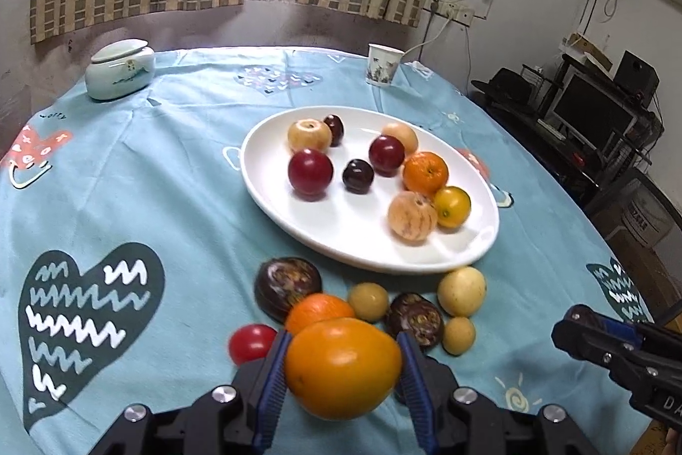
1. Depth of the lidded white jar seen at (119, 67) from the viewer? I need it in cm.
approx. 32.2 cm
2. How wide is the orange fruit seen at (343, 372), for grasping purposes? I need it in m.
approx. 0.038 m
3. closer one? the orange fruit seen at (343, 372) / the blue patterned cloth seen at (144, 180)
the orange fruit
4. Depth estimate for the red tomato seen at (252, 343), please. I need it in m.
approx. 0.157 m
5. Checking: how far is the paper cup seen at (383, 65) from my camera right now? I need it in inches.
approx. 20.3 in
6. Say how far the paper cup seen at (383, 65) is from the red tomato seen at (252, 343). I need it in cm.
approx. 56.9 cm
